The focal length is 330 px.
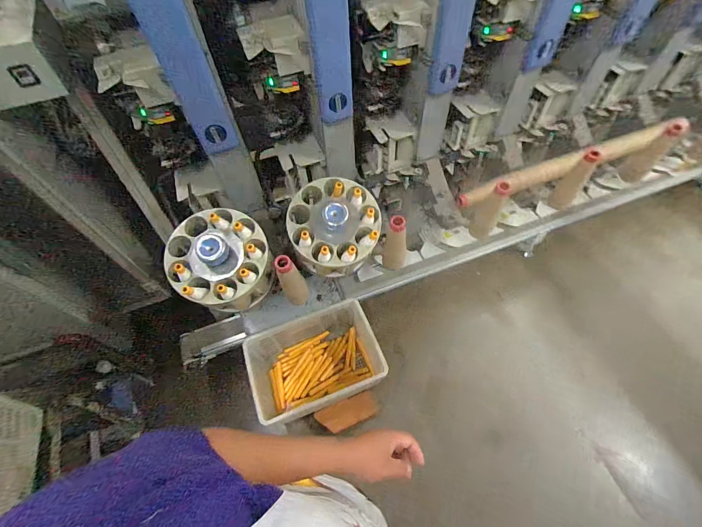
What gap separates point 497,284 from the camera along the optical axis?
68.46 inches

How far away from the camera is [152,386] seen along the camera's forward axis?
1.302 meters

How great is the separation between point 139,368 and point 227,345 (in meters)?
0.314

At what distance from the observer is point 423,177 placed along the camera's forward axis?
1.175 meters

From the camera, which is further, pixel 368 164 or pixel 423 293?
pixel 423 293

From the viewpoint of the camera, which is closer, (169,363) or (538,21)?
(538,21)

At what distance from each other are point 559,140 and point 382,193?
2.380 feet

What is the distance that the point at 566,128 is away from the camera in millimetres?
1269

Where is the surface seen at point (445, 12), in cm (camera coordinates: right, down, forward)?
(22.7, -60.2, 78.6)

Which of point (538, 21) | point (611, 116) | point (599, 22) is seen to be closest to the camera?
point (538, 21)

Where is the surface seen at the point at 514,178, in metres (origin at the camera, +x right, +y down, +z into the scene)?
(0.572, -0.295, 1.147)

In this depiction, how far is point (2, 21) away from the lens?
0.692 meters

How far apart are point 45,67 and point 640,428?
2201mm

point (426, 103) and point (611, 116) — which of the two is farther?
point (611, 116)

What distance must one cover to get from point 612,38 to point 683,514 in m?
1.672

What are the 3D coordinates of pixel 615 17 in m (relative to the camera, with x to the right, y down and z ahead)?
(0.800, -0.744, 0.994)

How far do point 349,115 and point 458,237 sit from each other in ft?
2.798

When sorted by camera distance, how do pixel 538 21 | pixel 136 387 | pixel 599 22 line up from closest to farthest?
pixel 538 21 < pixel 599 22 < pixel 136 387

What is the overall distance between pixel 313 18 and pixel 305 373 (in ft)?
4.196

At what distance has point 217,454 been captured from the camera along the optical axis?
16.04 inches

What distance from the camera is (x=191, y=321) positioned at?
1.294m

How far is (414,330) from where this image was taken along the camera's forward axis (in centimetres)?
167.9

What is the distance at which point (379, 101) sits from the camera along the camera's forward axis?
1.020 metres
